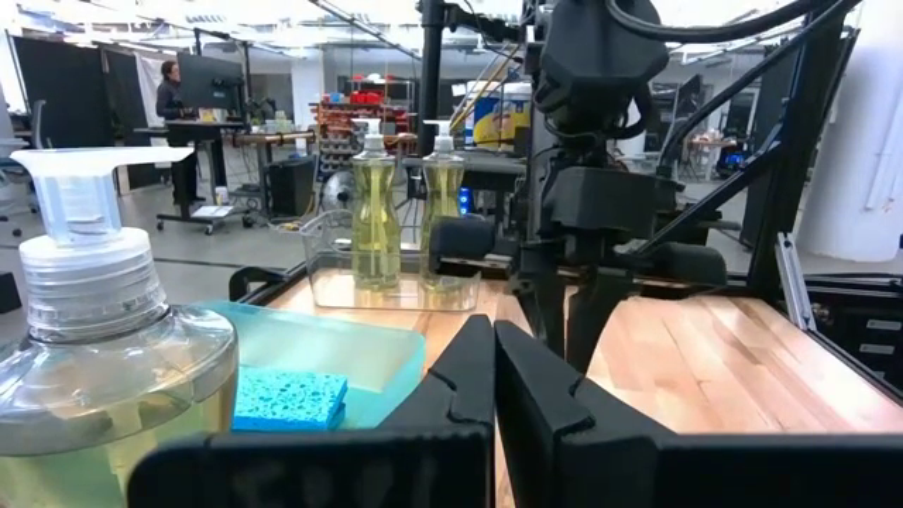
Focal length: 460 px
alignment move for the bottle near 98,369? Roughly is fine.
left by 105 mm, down by 13 mm
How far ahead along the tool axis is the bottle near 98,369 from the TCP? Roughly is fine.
6 mm
